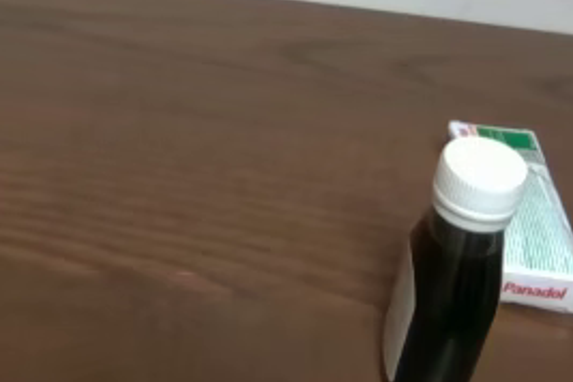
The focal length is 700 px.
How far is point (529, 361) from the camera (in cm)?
30.5
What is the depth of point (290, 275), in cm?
33.8
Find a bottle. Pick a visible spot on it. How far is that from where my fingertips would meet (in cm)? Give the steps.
Where the fingertips would meet: at (269, 355), depth ≈ 9.5 cm
Bottle: at (445, 301), depth ≈ 24.7 cm
Forward = object depth − fingertip depth = 24.7 − 9.5 = 15.2 cm
Right of the fingertips ≈ 6.1 cm
Down from the fingertips ≈ 3.5 cm
Distance = √(forward² + right² + down²) = √(15.2² + 6.1² + 3.5²) = 16.7 cm
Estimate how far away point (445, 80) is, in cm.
52.0
